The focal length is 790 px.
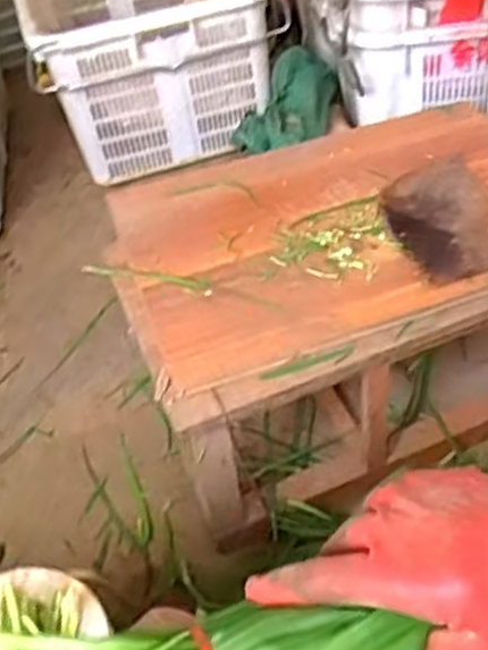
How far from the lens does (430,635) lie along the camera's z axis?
349 millimetres

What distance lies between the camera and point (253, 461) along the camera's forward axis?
1.068 meters

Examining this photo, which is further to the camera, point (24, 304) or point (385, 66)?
point (24, 304)

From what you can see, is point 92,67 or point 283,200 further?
point 92,67

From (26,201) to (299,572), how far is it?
130.9 cm

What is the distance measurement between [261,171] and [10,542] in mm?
559

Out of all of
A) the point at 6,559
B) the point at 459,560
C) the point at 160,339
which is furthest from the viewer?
the point at 6,559

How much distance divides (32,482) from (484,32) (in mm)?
922

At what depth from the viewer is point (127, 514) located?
1.032 metres

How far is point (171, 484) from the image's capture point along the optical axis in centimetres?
107.7

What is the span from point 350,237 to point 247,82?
68.0 centimetres

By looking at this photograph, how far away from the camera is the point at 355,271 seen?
2.869 feet

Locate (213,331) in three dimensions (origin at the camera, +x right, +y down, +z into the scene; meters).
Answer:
(-0.031, 0.006, 0.840)

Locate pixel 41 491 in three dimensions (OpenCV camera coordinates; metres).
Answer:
(-0.262, 0.214, 1.088)

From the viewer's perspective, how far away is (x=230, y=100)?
1498 mm

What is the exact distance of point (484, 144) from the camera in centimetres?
101.8

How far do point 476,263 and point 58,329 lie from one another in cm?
72.2

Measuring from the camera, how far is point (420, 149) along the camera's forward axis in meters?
1.028

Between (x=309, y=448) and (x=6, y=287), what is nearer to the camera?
(x=309, y=448)

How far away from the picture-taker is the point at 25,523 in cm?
105.4

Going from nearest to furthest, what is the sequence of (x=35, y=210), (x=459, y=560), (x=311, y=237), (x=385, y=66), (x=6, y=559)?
(x=459, y=560) → (x=311, y=237) → (x=6, y=559) → (x=385, y=66) → (x=35, y=210)

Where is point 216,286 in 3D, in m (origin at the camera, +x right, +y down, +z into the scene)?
(-0.030, -0.044, 0.885)

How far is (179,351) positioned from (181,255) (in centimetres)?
15.3
